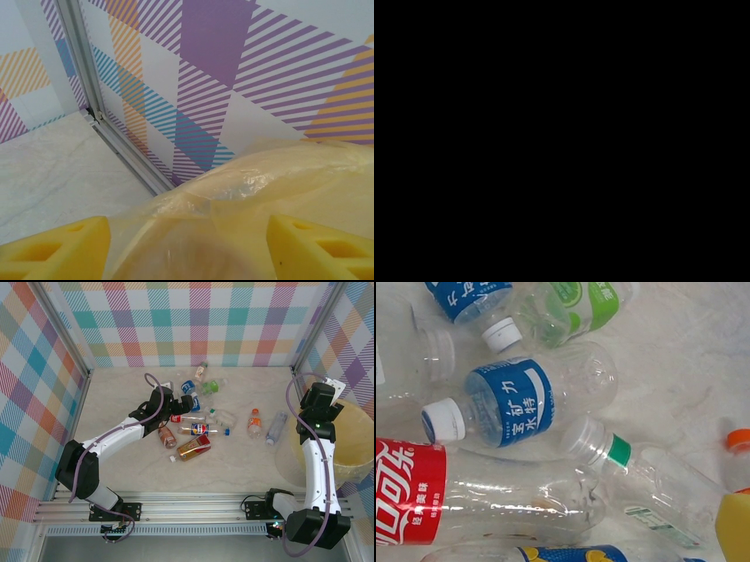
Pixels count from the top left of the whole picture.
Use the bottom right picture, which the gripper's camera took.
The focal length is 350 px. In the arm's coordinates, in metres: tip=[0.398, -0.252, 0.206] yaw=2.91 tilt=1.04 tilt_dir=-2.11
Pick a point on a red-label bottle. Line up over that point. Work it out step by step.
Red-label bottle: at (483, 492)
Going straight down, the gripper lands at: (428, 547)
Offset right in the image ≈ 0.026 m
Offset up in the image ≈ 0.032 m
Image right, in the arm's axes = (cos(yaw), sin(yaw)) = (cos(2.91), sin(2.91)) = (-0.973, 0.230)
Image up, in the arm's axes = (-sin(yaw), cos(yaw)) = (-0.230, -0.973)
Move = offset right * image right + offset up * image up = 0.026 * (-0.973, 0.230) + 0.032 * (-0.230, -0.973) = (-0.033, -0.025) m
Goal = tip + move = (0.398, -0.252) + (-0.033, -0.025) = (0.365, -0.277) m
Length of the move = sqrt((-0.033)^2 + (-0.025)^2) = 0.041 m
Already lined up (within 0.02 m)? 0.041 >= 0.02, so no
